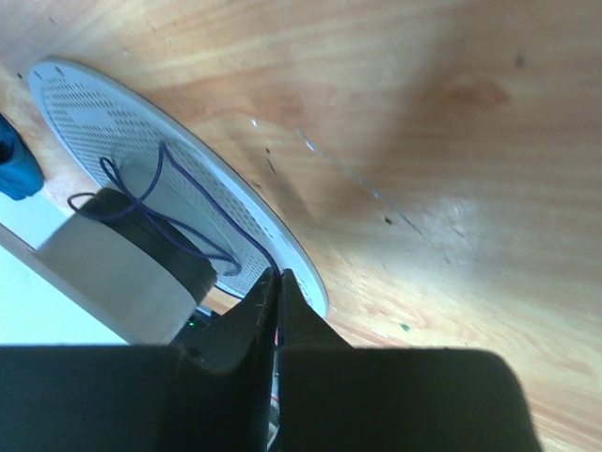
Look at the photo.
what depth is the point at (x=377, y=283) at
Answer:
About 15.0 centimeters
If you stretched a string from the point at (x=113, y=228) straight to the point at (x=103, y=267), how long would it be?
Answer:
About 1.9 centimeters
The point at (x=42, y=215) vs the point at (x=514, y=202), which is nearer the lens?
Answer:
The point at (x=514, y=202)
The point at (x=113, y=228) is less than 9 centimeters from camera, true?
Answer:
No
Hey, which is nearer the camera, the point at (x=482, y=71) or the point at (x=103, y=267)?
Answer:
The point at (x=482, y=71)
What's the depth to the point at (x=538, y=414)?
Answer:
About 15.7 centimeters
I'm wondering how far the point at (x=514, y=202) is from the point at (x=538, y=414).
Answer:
About 11.8 centimeters
